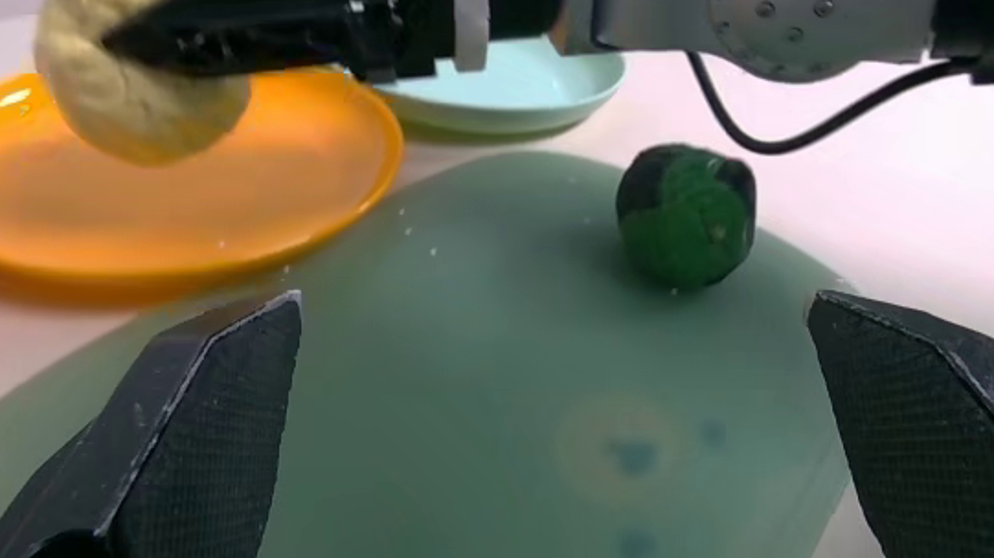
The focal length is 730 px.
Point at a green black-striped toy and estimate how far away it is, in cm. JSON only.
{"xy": [689, 212], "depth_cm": 26.6}
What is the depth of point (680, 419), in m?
0.24
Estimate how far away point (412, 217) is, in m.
0.32
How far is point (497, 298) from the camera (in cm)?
27.5
